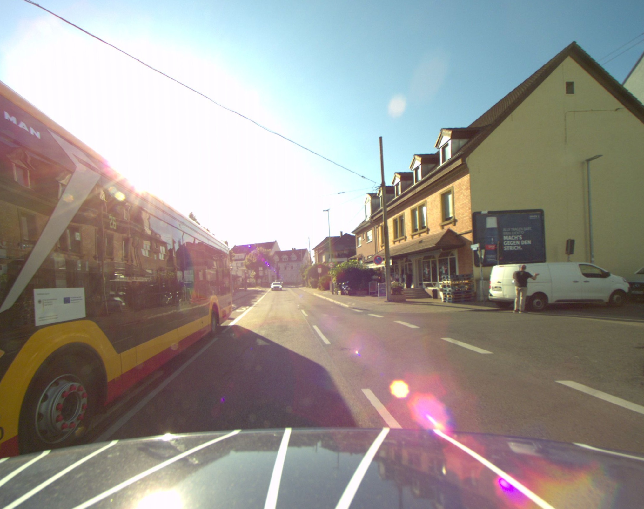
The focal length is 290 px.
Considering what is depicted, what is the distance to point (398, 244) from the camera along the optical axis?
25.3m

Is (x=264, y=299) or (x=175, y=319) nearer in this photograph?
(x=175, y=319)

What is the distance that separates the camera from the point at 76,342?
8.30 feet

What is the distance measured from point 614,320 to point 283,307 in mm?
14884

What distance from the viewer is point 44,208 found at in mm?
2459

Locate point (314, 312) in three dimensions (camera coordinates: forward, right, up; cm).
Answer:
(1538, -47, -315)

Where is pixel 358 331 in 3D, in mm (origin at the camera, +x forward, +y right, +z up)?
(9141, 1109, -2452)

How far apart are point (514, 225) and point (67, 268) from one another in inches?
741

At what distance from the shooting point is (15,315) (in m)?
1.91

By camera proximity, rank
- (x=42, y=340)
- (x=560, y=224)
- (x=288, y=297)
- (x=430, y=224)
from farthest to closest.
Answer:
(x=288, y=297), (x=430, y=224), (x=560, y=224), (x=42, y=340)

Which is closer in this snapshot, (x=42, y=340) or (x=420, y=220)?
(x=42, y=340)

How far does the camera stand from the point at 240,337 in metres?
8.51

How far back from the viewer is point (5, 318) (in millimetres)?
2058

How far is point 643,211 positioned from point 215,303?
894 inches

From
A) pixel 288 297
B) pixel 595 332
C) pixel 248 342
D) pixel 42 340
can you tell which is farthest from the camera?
pixel 288 297

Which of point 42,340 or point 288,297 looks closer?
point 42,340

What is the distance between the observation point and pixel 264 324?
1118cm

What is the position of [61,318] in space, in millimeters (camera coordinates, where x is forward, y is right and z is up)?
(2379, -2423, -591)

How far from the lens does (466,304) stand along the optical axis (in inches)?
610

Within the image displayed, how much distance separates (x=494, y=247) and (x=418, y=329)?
9.47 meters

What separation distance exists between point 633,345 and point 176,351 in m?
10.1

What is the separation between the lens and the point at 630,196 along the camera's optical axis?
17.9 metres

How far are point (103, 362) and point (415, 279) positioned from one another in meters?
21.6
